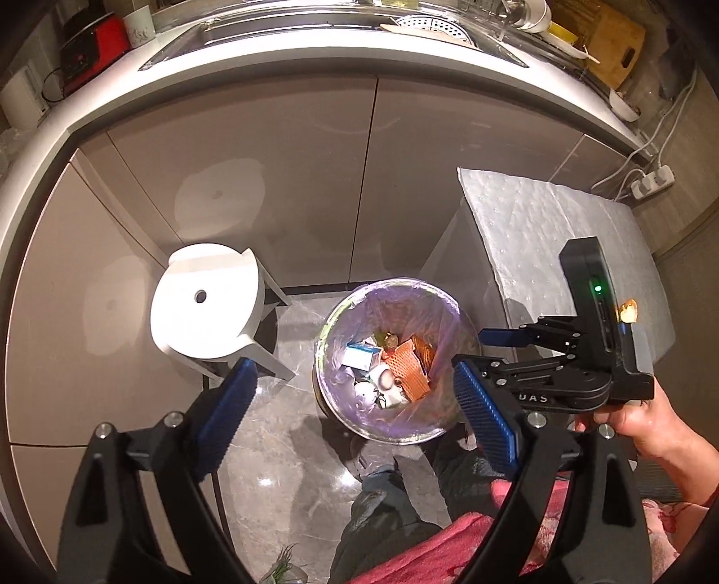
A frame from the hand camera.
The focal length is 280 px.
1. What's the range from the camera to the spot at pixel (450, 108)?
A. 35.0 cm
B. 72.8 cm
A
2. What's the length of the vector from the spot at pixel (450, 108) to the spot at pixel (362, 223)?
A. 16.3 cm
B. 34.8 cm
B
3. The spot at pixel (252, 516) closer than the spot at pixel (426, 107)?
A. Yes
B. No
B
